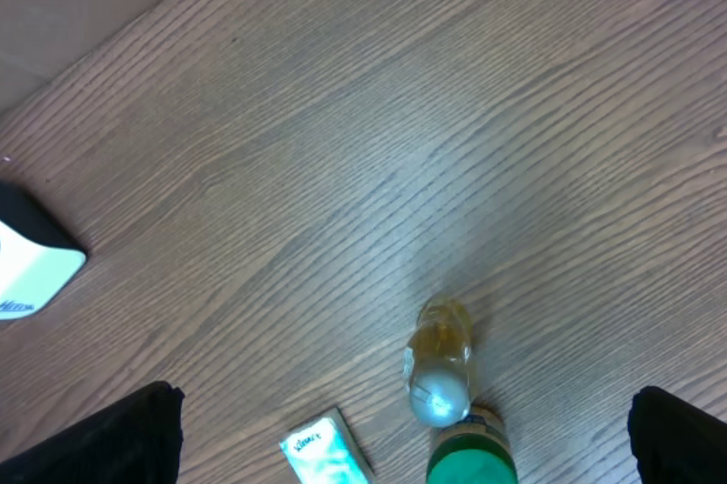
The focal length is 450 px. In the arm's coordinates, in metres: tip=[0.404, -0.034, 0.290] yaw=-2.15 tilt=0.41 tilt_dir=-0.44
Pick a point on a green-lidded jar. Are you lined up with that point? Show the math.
Green-lidded jar: at (471, 468)
Spot straight below the gripper: (438, 277)
Gap right in the image ≈ 0.025 m
Gap up in the image ≈ -0.124 m
Image right, in the arm's axes = (cos(yaw), sin(yaw)) = (cos(-2.15), sin(-2.15)) = (-0.547, -0.837)
Image up, in the arm's axes = (-sin(yaw), cos(yaw)) = (0.837, -0.547)
Move = gap right × image right + gap up × image up = 0.025 × (-0.547, -0.837) + (-0.124) × (0.837, -0.547) = (-0.117, 0.047) m
Goal = tip + move = (0.404, -0.034) + (-0.117, 0.047) = (0.287, 0.013) m
Distance to move = √((-0.117)² + 0.047²) = 0.126 m
Lined up (within 0.02 m)? 0.126 ≥ 0.02, so no
